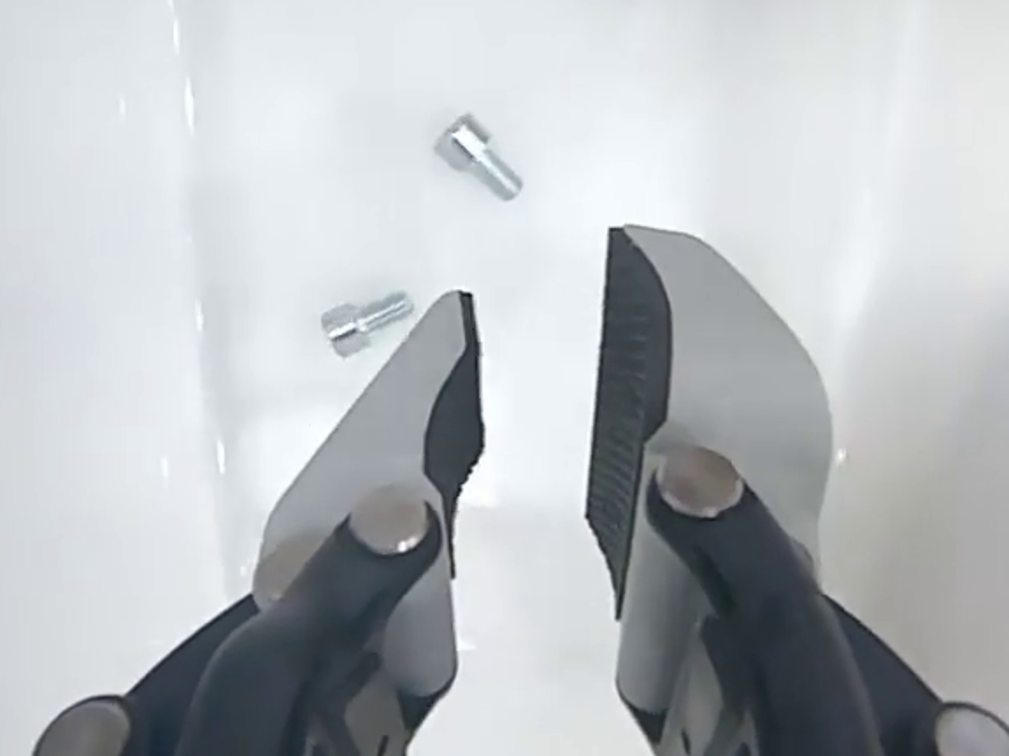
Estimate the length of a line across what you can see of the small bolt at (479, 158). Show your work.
Physical size ≈ 2.4 cm
Opposite edges: (447, 127), (516, 195)
Size in the image = √((516 - 447)² + (195 - 127)²) = 97 px
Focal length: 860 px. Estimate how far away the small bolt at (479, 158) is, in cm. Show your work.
Depth = focal length · physical size / size in the image = 860 · 2.4 / 97 = 21.3 cm
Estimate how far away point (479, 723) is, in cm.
26.4
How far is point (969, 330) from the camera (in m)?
0.228
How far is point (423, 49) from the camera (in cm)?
20.4
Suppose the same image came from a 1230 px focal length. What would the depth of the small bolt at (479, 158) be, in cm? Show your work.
Depth = focal length · physical size / size in the image = 1230 · 2.4 / 97 = 30.4 cm
